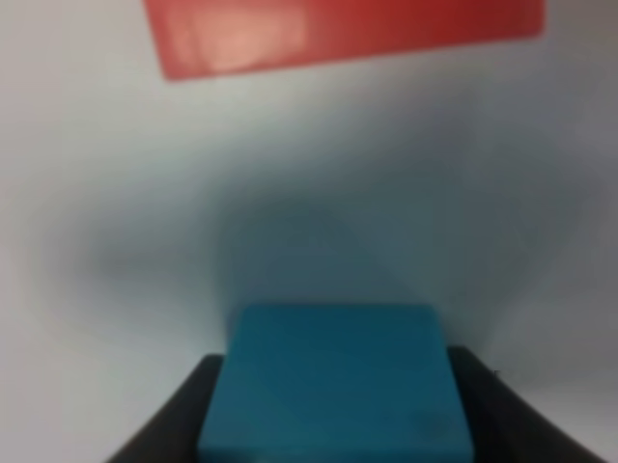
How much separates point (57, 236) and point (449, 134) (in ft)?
0.262

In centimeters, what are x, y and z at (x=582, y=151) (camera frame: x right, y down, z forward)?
(4.8, -1.4, 10.2)

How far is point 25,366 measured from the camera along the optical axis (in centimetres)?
13.6

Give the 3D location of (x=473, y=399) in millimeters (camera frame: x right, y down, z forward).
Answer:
(27, 27, 95)

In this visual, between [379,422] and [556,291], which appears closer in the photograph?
[379,422]

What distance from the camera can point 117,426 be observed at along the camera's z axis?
5.60 inches

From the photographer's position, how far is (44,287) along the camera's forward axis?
0.126 meters

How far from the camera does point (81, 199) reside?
115 mm

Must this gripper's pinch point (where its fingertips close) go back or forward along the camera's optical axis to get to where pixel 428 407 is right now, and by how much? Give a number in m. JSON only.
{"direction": "back", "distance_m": 0.028}

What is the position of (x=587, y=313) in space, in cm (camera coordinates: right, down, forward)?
(5.5, 1.6, 11.6)

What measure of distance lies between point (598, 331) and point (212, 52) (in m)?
0.091

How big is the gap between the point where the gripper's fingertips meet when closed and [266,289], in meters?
0.023

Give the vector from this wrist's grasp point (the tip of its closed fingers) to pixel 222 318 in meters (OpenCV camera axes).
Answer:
(-0.023, -0.013, 0.005)

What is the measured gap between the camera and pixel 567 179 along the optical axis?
104 millimetres

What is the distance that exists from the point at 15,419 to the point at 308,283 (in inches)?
3.31

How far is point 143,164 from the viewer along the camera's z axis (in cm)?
11.1

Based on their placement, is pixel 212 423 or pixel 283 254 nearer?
pixel 212 423

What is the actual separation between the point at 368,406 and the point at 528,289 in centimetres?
4.3

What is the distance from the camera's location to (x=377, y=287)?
118mm

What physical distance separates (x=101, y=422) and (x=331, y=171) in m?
0.086

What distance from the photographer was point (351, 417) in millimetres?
91

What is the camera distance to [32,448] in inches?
5.85

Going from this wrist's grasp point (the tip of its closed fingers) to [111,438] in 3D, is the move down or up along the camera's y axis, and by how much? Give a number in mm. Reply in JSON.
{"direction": "down", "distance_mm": 19}

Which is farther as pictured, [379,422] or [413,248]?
[413,248]

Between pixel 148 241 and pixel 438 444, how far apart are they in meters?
0.068
